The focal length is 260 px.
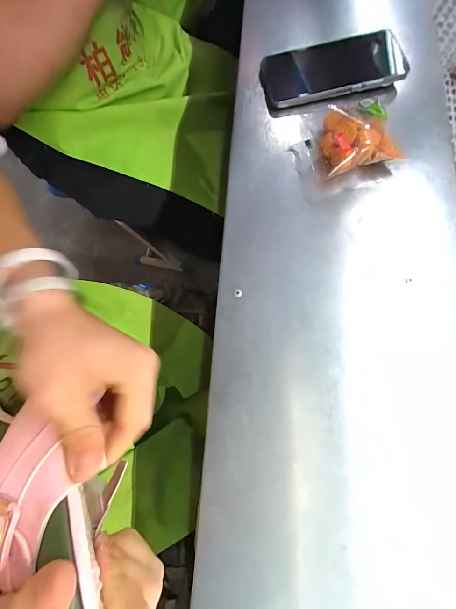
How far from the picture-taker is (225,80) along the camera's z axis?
60.0 centimetres

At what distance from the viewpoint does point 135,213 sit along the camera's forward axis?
0.546m

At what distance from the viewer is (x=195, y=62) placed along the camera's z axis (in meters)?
0.596

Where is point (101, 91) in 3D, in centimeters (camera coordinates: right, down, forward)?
(-20.4, -34.3, 42.0)

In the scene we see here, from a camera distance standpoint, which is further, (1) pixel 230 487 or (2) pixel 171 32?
(2) pixel 171 32

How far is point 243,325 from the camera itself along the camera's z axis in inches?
9.92

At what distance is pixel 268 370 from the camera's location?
245 millimetres

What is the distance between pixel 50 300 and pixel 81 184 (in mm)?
420

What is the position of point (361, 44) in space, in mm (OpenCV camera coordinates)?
(157, -307, 308)

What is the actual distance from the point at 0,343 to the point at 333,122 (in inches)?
16.41

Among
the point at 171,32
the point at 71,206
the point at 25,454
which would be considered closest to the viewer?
the point at 25,454

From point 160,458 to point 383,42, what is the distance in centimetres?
62.1

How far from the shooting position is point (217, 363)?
0.245 meters

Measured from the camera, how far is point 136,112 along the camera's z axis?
463 millimetres

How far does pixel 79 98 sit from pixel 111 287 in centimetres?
30.2

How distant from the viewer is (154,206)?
0.512m

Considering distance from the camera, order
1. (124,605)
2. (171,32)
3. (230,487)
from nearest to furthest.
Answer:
1. (124,605)
2. (230,487)
3. (171,32)

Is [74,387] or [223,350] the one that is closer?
[74,387]

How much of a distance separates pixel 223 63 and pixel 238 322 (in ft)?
2.159

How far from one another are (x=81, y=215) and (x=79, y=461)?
108.3 centimetres

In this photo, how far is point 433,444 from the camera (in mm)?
246

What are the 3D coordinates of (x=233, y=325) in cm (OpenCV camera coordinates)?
(0.5, 2.0, 25.2)

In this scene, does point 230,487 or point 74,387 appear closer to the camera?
point 74,387
